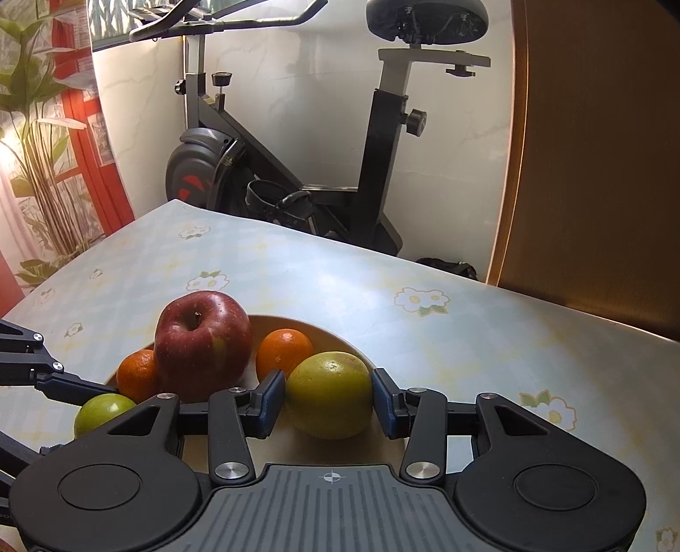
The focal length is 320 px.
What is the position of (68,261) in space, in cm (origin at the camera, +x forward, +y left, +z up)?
(60.4, 67.7, 5.3)

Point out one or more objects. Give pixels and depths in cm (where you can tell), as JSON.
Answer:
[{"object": "exercise bike", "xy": [267, 156], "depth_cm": 77.3}, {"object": "plant", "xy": [33, 125]}, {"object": "wooden panel", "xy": [604, 169]}, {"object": "yellow-green fruit", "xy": [329, 393], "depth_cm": 12.1}]

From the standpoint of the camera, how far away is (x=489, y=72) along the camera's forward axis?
0.628 metres

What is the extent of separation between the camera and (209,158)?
84.1 cm

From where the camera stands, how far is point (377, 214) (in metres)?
0.702

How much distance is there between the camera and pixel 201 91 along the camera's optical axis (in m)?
0.753

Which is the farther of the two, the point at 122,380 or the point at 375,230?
the point at 375,230

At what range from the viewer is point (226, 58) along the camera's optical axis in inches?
37.04

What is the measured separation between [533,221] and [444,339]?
0.138 meters

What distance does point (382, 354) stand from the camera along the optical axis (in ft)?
0.710

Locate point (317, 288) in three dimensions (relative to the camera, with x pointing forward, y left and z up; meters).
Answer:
(0.284, 0.020, -0.011)

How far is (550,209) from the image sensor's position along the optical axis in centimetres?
23.5

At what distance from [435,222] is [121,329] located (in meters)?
0.875

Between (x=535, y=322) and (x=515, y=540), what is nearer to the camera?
(x=515, y=540)

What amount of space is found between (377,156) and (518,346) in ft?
1.677

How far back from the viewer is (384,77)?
527mm

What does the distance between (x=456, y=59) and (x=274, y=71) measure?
2.274 ft

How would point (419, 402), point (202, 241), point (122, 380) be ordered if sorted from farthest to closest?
point (202, 241)
point (122, 380)
point (419, 402)
